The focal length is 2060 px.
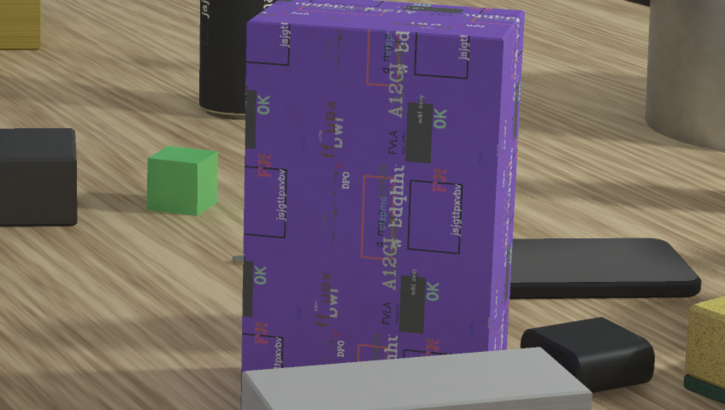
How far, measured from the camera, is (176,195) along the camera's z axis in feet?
3.613

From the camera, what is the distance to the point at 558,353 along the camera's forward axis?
86.3cm

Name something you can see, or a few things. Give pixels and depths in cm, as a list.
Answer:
- block [182, 180]: 109.8 cm

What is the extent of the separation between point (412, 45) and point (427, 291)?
9.7cm

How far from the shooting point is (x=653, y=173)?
1215mm

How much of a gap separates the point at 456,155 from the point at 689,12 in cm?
52.4

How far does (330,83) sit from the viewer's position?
2.568 ft

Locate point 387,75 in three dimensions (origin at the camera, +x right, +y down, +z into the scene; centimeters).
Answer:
(1.0, -4.9, 77.7)

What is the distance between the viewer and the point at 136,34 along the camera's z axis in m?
1.564

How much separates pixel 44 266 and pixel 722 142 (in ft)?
1.526

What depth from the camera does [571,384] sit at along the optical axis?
70.5 centimetres

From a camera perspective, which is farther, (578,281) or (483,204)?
(578,281)

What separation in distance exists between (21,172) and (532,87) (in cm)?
47.5

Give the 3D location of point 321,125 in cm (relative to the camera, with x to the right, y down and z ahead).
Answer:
(-1.6, -3.1, 78.8)

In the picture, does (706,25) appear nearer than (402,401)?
No

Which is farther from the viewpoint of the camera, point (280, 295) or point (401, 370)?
point (280, 295)

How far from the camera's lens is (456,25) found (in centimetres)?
78.7

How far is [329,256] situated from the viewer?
0.801m
